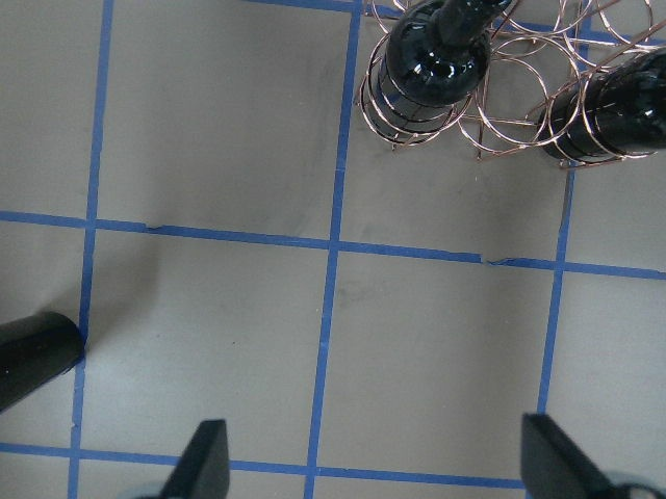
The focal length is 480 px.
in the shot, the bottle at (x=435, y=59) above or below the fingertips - above
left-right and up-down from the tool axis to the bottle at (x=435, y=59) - right by 0.054 m / up by 0.169 m
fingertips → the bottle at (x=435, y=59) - 0.247 m
